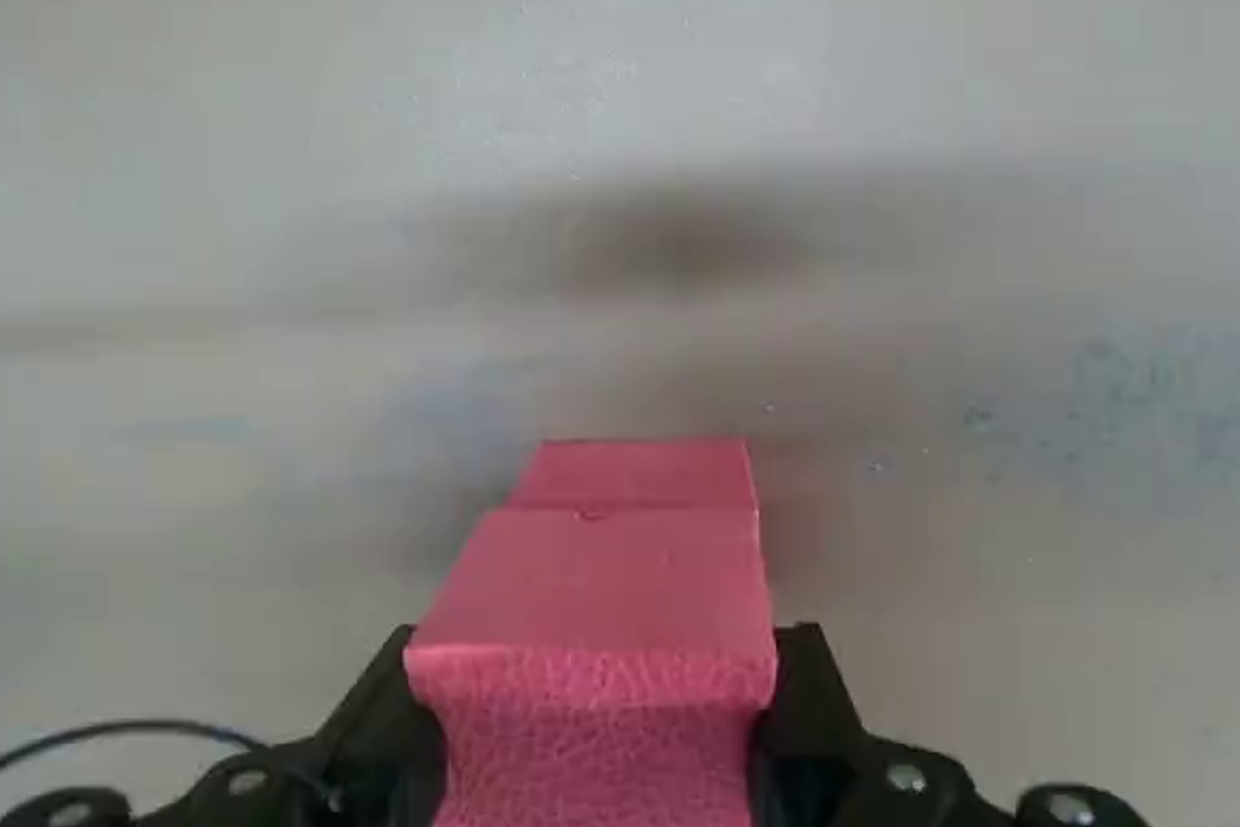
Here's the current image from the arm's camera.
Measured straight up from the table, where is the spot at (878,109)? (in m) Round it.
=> It's 0.00 meters up.
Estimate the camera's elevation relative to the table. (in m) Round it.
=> The camera is at 0.24 meters.
